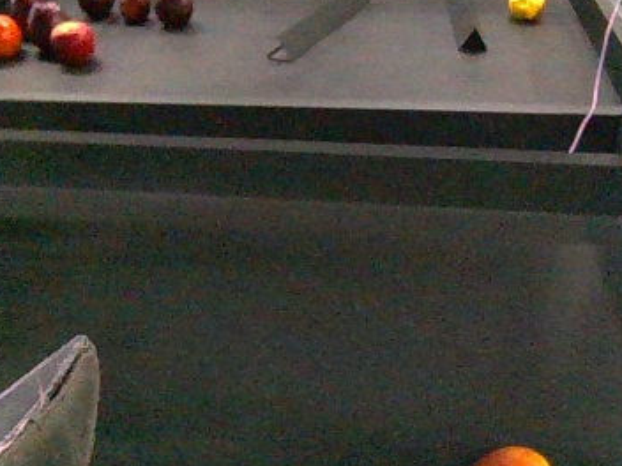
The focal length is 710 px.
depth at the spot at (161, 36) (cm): 131.6
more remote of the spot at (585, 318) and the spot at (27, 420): spot at (585, 318)
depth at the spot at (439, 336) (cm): 66.0
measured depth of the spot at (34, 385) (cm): 8.6
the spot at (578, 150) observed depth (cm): 87.7
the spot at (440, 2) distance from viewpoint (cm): 141.8
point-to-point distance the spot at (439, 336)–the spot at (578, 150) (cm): 36.8
